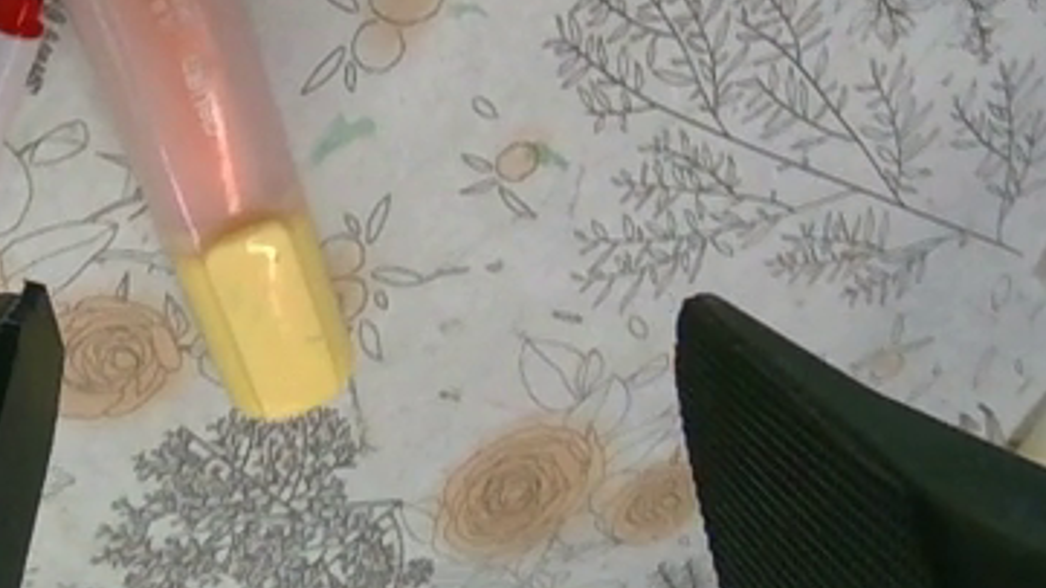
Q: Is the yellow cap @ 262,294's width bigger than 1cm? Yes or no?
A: yes
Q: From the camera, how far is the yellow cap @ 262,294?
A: 19.9cm
